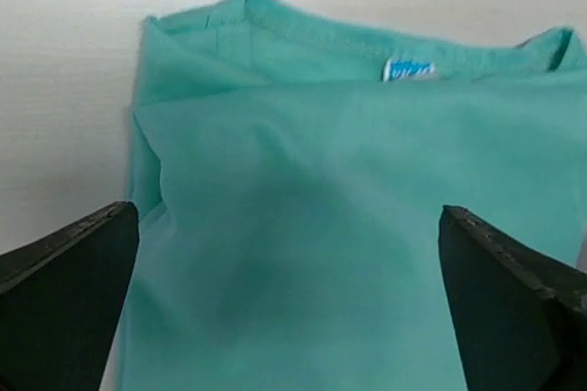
I need the distance from the fingertips to the label. Reply in plain English.
Approximately 129 millimetres.
